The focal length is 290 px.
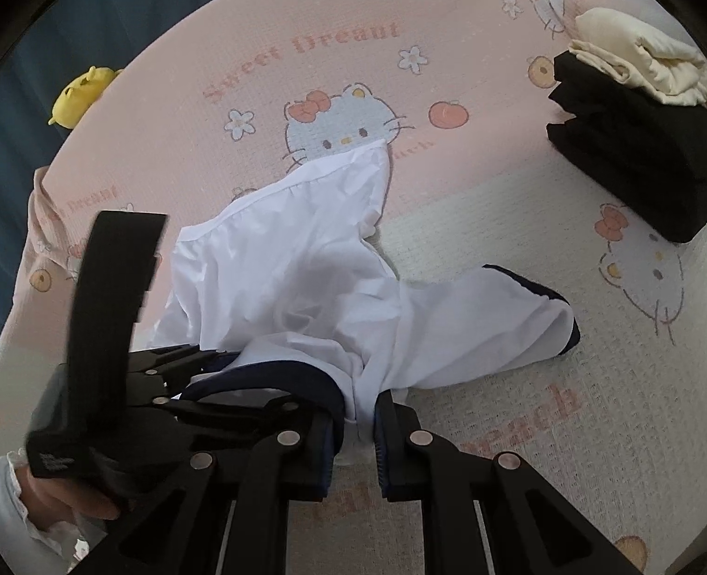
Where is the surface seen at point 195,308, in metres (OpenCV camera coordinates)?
(-0.189, 0.022, 0.305)

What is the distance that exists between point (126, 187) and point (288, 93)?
0.363 metres

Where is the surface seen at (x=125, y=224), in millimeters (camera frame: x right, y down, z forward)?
(-73, -21, 69)

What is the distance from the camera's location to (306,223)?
32.3 cm

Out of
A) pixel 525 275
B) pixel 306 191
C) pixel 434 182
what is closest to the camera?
pixel 525 275

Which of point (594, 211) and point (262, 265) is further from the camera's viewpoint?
point (262, 265)

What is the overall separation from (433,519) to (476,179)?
1.027ft

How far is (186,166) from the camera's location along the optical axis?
0.409 metres

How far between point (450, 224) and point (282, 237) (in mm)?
190

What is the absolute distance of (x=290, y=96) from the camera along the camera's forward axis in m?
0.378

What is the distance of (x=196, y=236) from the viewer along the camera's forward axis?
41.8cm

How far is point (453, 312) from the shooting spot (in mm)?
147

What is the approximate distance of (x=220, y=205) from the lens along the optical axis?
436 millimetres

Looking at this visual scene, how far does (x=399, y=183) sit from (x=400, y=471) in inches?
12.38

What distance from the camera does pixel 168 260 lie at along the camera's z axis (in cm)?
46.7

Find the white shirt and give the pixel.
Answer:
[310,281]

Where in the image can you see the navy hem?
(282, 379)

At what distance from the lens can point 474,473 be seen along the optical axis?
0.203ft

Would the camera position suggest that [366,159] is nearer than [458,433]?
No
